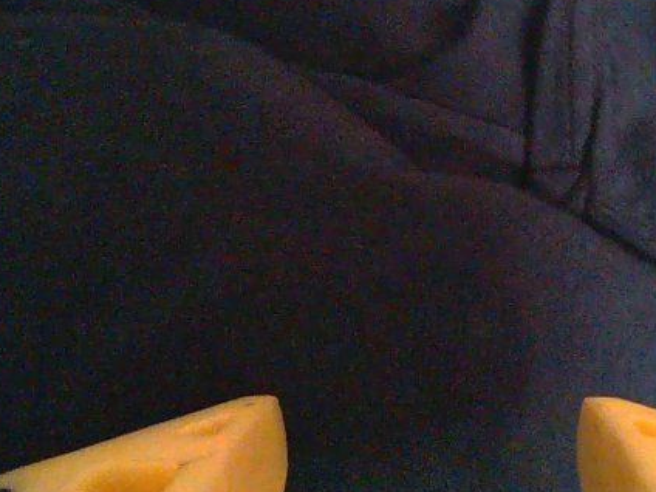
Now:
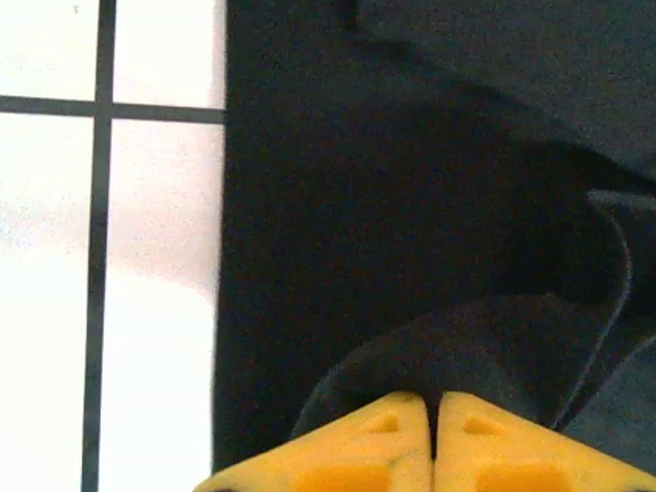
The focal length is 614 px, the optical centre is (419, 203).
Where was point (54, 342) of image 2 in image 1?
out of view
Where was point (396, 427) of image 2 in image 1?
on the gripper
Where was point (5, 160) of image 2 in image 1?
out of view
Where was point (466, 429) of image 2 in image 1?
on the gripper
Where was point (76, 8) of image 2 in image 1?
out of view
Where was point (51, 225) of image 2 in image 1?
out of view
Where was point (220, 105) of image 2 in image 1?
out of view
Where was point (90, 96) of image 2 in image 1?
out of view
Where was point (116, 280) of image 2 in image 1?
out of view
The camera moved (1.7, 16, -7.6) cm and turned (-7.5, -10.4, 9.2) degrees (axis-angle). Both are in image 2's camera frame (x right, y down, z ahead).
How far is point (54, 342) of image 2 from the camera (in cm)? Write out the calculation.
In image 1: out of view, so can't triangulate
Depth ≈ 13.9 cm
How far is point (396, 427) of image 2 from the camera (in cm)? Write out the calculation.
In image 1: it moves with the camera, so can't triangulate
Depth ≈ 8.1 cm
